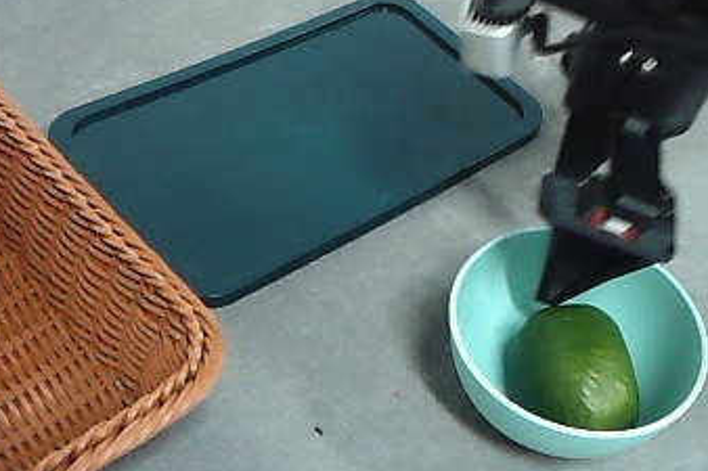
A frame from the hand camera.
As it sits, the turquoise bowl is 4.9 cm tall.
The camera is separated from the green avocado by 43.9 cm.
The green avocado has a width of 6.2 cm.
